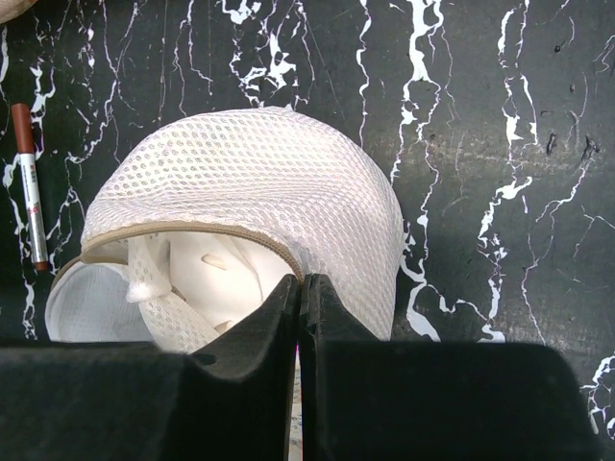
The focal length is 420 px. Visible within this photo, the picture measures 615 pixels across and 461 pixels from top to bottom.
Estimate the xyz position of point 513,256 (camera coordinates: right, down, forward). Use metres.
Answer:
(0.131, 0.017, 0.258)

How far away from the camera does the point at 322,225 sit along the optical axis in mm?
188

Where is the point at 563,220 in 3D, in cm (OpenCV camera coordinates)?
(15.7, -0.6, 24.8)

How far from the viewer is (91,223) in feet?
0.635

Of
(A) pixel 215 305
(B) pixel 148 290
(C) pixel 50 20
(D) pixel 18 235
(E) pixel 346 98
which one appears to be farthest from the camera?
(D) pixel 18 235

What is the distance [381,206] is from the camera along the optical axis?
0.789 feet

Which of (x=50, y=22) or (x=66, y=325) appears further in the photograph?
(x=50, y=22)

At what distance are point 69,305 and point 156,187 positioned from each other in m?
0.176

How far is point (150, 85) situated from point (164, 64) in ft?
0.066

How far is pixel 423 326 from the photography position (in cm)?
27.7

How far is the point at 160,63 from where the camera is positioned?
12.82 inches

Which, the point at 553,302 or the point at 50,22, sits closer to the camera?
the point at 553,302

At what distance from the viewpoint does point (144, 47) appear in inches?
12.95

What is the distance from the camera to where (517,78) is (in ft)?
0.826

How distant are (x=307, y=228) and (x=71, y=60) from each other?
0.293 m

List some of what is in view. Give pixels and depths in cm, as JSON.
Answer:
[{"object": "pen", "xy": [28, 182], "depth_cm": 35.9}]

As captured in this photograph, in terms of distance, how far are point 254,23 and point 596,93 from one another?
0.229 metres

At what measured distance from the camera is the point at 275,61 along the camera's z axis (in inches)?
11.74
